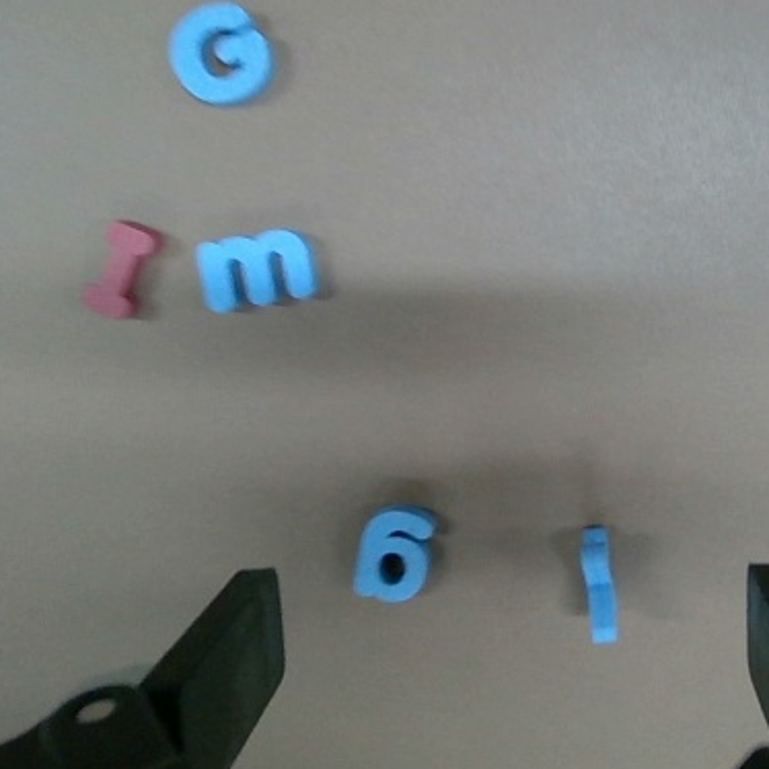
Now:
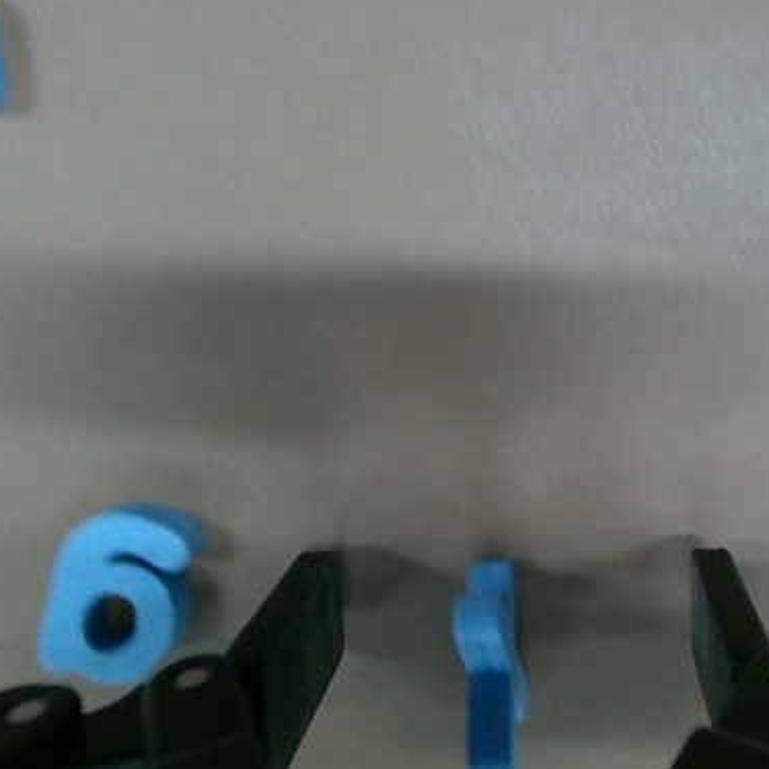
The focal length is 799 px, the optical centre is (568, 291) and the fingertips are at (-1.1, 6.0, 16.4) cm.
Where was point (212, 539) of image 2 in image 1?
[440, 522]
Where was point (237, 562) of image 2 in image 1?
[455, 533]
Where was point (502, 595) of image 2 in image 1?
[604, 544]
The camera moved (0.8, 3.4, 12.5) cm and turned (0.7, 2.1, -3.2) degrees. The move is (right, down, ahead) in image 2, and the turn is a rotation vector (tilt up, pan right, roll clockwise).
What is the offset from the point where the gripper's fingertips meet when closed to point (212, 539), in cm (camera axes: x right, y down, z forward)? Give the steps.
Match in image 1: (440, 522)
Lens distortion: small
Corrected for the turn = (440, 522) rotated by (-0.7, -2.1, 3.2) degrees = (396, 526)
Parallax in x = 396 - 212 = 184 px
Pixels from centre = 396 - 568 = -172 px
Depth = (focal length · move right - pixels from centre · move ahead) / parallax = (799 · 0.8 - (-172) · 12.5) / 184 = (639.2 - (-2150)) / 184 = 2789.2 / 184 = 15.2 cm
Right of the camera = (x - centre x) · depth / focal length = (212 - 568) · 15.2 / 799 = -6.8 cm
Down from the camera = (y - centre y) · depth / focal length = (539 - 291) · 15.2 / 799 = 4.7 cm
Offset = (right, down, depth) - fingertips = (-6.8, 4.7, 15.2) - (-1.1, 6.0, 16.4) = (-5.7, -1.3, -1.2) cm
Would the fingertips close on that exact spot? no
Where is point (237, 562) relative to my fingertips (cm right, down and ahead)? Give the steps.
Match in image 1: (455, 533)
Lens distortion: small
Corrected for the turn = (455, 533) rotated by (-0.7, -2.1, 3.2) degrees = (411, 538)
Parallax in x = 411 - 237 = 174 px
Pixels from centre = 411 - 568 = -157 px
Depth = (focal length · move right - pixels from centre · move ahead) / parallax = (799 · 0.8 - (-157) · 12.5) / 174 = (639.2 - (-1962.5)) / 174 = 2601.7 / 174 = 15.0 cm
Right of the camera = (x - centre x) · depth / focal length = (237 - 568) · 15.0 / 799 = -6.2 cm
Down from the camera = (y - centre y) · depth / focal length = (562 - 291) · 15.0 / 799 = 5.1 cm
Offset = (right, down, depth) - fingertips = (-6.2, 5.1, 15.0) - (-1.1, 6.0, 16.4) = (-5.1, -0.9, -1.4) cm
Would the fingertips close on that exact spot? no
